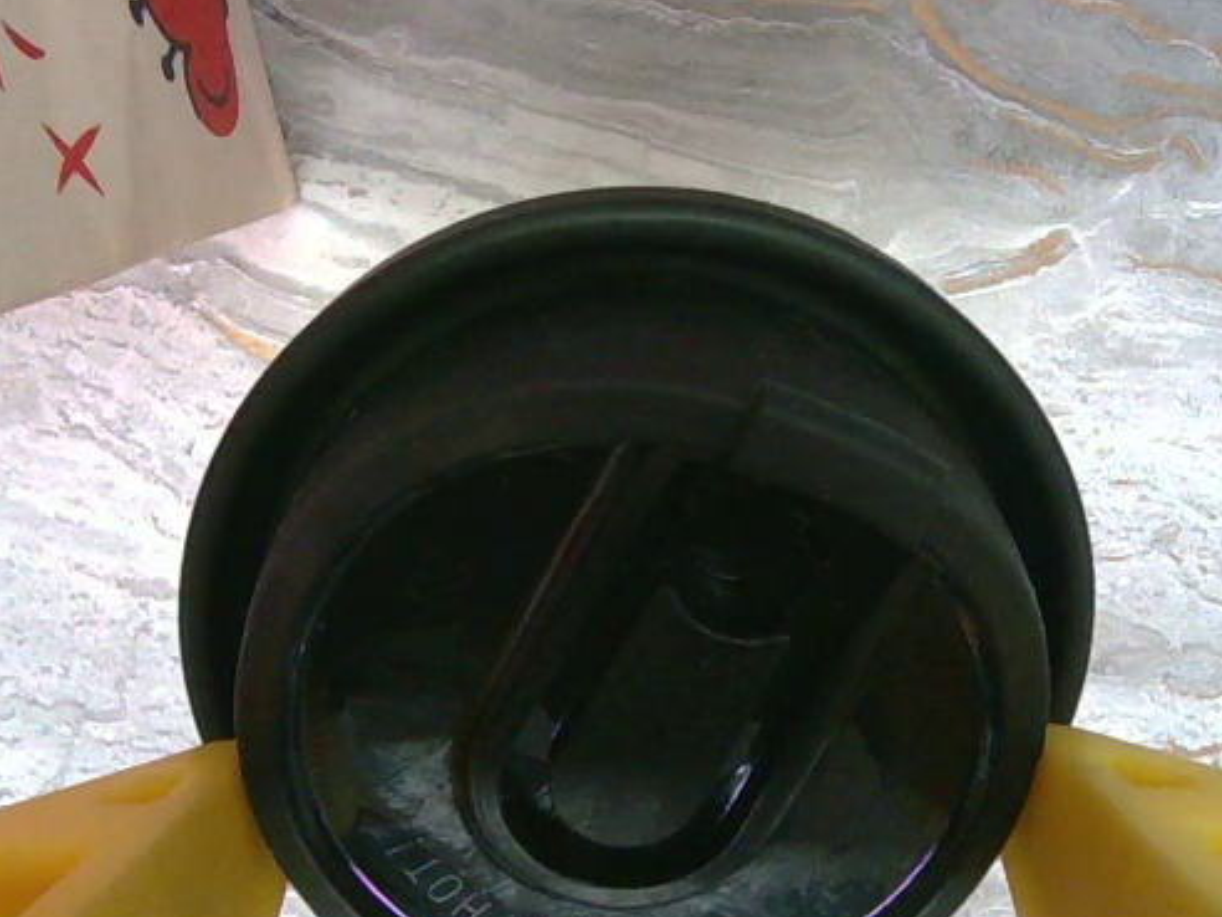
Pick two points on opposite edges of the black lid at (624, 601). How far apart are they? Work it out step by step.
Real size ≈ 8.5 cm
Edge pixels: (185, 601), (1086, 601)
Size in the image = 1086 − 185 = 901 px
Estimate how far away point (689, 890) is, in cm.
8.6
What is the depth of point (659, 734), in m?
0.080
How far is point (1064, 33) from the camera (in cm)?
16.4
